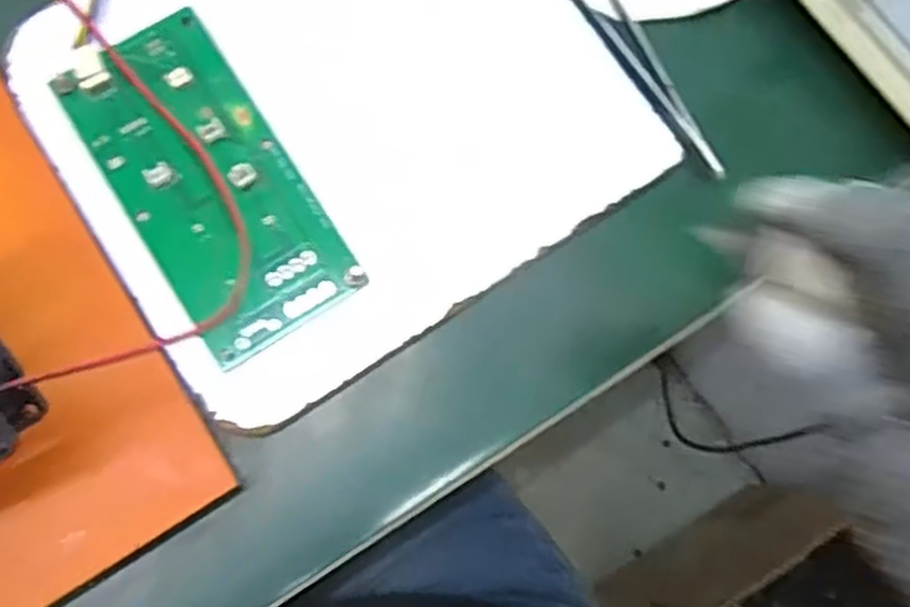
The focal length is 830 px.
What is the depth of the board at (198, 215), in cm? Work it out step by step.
Opposite edges: (122, 42), (297, 326)
Real span ≈ 12.7 cm
Span in pixels = sqrt((297 - 122)^2 + (326 - 42)^2) = 334 px
Distance = focal length * real span / span in pixels = 830 * 12.7 / 334 = 31.6 cm
